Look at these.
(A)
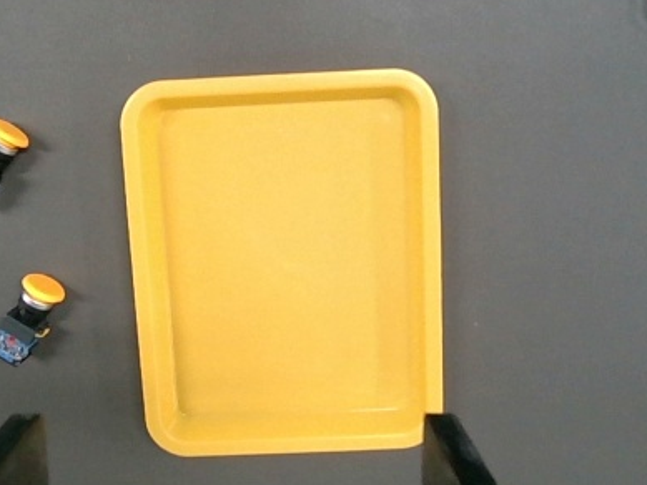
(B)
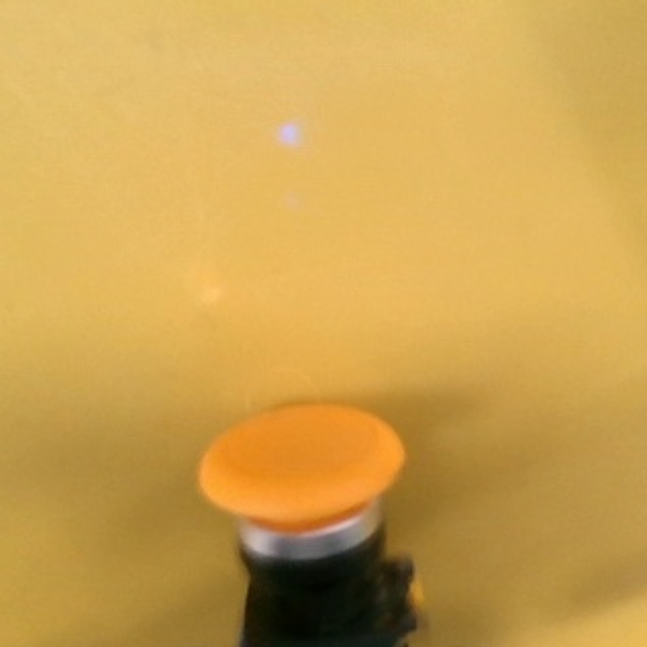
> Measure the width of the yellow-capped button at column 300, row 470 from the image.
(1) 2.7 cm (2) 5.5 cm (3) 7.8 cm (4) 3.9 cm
4
